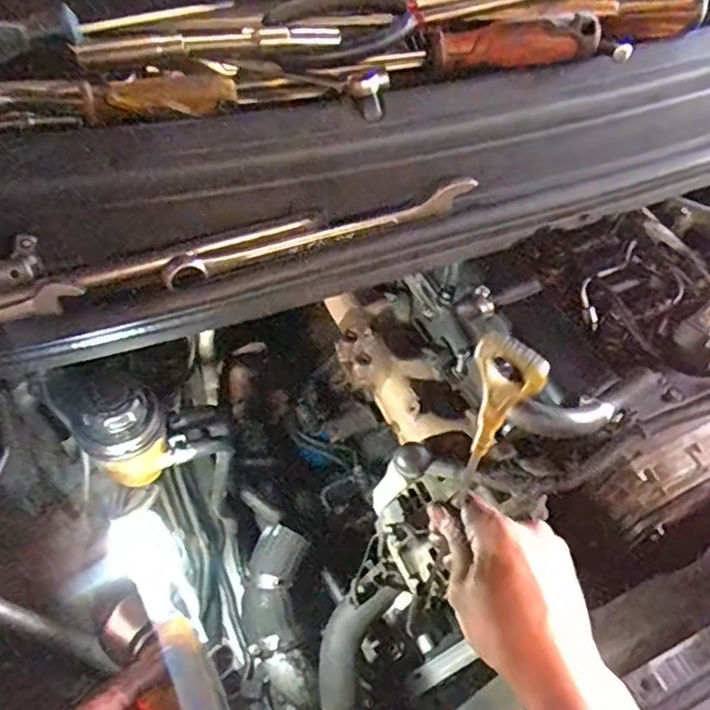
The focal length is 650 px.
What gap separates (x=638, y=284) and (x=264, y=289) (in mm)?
495

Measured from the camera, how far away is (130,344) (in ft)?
1.27

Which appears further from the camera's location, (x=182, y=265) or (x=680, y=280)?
(x=680, y=280)

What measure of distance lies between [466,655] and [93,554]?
458mm

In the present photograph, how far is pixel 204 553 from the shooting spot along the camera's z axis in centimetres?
84.3

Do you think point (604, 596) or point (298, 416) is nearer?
point (604, 596)

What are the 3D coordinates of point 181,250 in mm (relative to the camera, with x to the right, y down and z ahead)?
(-100, -60, 378)

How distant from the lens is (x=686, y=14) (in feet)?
1.46

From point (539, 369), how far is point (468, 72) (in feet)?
0.68

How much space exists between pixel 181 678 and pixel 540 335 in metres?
0.48

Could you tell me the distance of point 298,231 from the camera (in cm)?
39.6

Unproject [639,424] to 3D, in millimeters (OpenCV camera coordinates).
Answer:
(248, 60, 571)

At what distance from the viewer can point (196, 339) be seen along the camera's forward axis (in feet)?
2.59

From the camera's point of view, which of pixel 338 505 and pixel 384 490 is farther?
pixel 338 505

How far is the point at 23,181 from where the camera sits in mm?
374

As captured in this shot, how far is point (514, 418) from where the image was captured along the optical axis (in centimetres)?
57.4

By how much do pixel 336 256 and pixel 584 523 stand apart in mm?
345

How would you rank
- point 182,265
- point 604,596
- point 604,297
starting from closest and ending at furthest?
1. point 182,265
2. point 604,596
3. point 604,297

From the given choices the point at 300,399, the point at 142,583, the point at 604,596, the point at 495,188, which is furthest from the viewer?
the point at 300,399

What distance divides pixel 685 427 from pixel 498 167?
1.015ft

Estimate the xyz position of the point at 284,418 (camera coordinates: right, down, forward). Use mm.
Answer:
(-102, 92, 943)

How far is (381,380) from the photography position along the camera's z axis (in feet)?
2.61

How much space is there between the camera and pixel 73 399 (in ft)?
2.25
